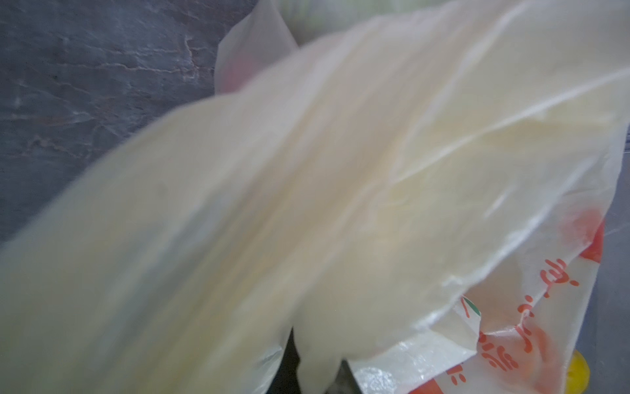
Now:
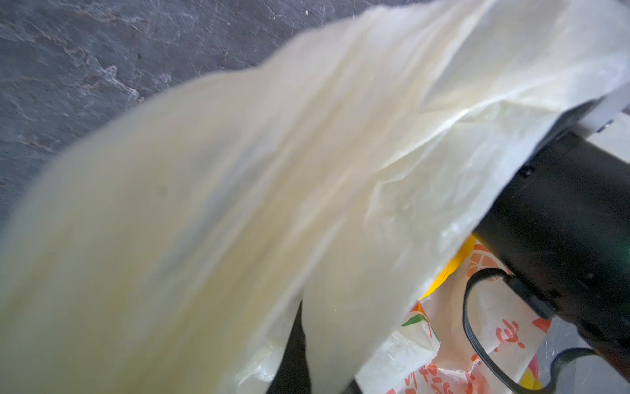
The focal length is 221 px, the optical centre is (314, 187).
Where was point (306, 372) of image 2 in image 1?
on the gripper
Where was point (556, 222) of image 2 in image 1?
moved
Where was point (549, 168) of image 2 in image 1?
moved
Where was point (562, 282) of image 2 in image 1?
moved
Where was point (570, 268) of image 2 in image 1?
moved
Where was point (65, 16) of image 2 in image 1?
out of view
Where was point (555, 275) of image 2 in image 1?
moved
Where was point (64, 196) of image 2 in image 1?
out of view
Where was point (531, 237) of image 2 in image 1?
moved
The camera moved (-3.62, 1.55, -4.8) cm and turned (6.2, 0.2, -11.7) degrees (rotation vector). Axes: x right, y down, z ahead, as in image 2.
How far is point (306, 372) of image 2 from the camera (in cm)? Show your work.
In image 1: it moves with the camera, so can't triangulate
Estimated depth ≈ 5.9 cm
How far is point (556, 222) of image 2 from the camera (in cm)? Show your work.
In image 1: it moved, so can't triangulate
Estimated depth ≈ 6.9 cm
